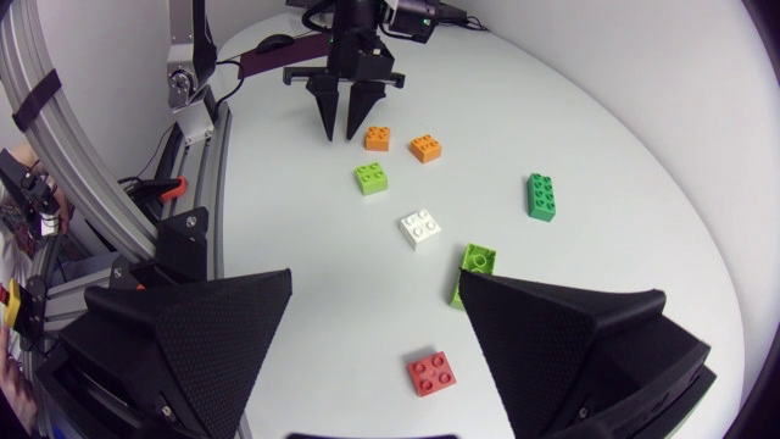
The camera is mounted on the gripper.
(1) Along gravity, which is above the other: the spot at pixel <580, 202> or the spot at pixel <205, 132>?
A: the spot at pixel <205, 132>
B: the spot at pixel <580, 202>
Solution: A
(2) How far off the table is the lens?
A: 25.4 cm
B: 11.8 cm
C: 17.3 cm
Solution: A
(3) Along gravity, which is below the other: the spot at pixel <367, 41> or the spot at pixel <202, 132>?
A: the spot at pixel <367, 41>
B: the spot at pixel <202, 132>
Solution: B
